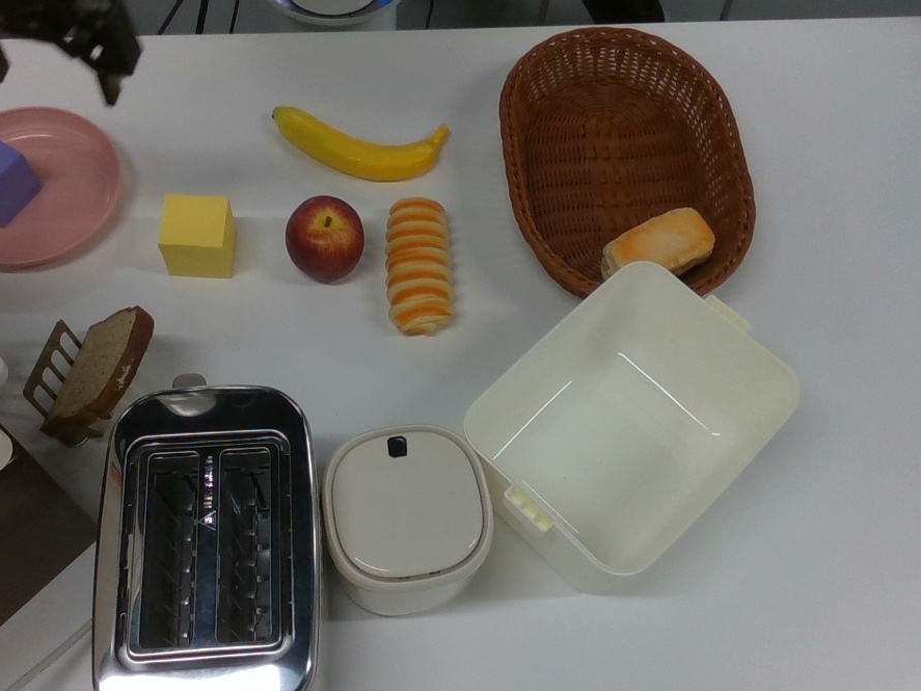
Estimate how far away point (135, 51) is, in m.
0.70
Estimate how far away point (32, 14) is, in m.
0.65
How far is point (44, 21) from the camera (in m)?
0.66
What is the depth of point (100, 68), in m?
0.69
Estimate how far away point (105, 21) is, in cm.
64.7
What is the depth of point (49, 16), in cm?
65.3
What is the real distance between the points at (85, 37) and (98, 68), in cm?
2.2
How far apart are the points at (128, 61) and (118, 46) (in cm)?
1.9
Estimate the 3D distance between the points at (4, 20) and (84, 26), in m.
0.06
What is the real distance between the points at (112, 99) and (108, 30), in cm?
8.6
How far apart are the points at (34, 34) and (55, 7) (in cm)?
3.0
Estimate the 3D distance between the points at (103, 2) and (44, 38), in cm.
5.5
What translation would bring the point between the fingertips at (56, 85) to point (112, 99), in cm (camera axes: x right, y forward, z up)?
4.8, -0.9, -1.4
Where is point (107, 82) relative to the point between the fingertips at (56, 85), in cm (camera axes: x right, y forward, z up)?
4.9, -2.6, -0.6
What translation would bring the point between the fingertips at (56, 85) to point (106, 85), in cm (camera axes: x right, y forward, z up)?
4.9, -2.7, -0.8
